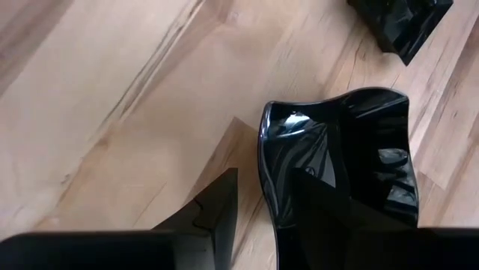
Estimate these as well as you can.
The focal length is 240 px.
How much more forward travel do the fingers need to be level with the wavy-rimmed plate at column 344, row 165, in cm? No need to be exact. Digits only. 2
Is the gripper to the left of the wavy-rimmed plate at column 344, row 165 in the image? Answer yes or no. yes
